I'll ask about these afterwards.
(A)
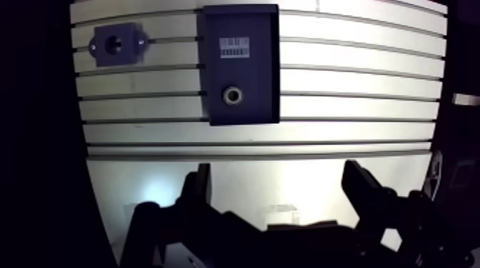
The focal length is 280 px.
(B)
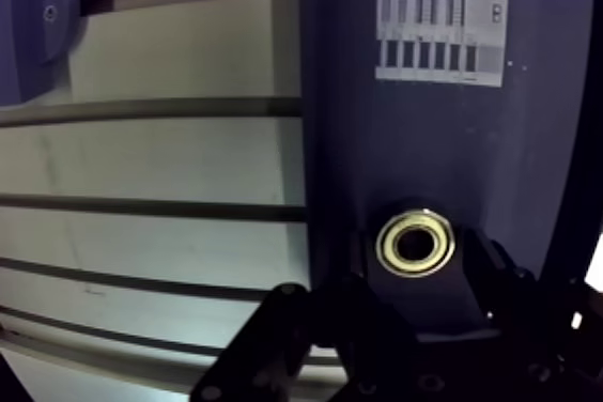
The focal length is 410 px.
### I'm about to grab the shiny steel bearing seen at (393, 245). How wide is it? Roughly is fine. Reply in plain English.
Best guess: 33 mm.

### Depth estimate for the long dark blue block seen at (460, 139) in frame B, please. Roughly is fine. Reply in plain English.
Its depth is about 161 mm.

